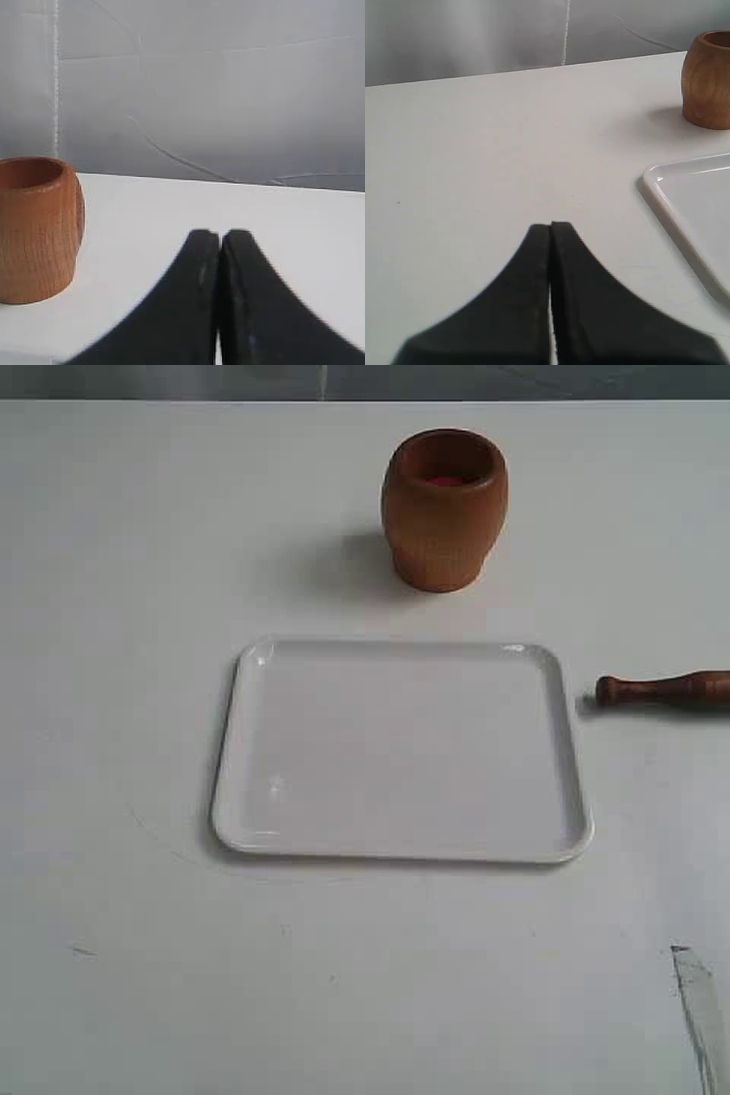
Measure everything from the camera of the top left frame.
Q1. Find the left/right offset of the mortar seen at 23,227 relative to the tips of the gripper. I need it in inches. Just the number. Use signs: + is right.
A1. -6.1

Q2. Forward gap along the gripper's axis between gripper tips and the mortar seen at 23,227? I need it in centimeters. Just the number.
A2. 29.8

